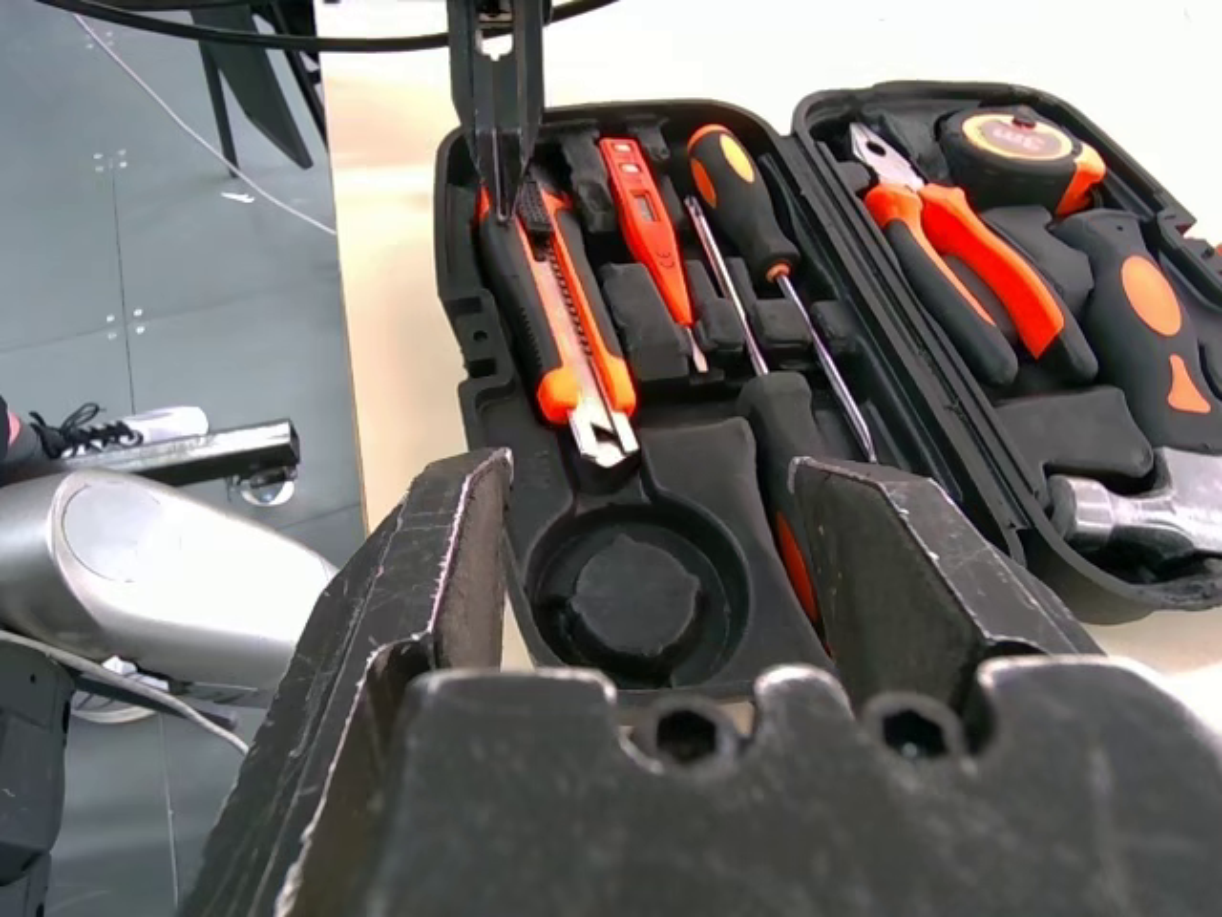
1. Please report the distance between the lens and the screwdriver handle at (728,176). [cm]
~29.6 cm.
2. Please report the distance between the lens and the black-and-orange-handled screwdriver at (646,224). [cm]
~28.0 cm.
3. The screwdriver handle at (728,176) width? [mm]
~22 mm.
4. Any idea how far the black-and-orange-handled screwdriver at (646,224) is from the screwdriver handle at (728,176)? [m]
~0.043 m.
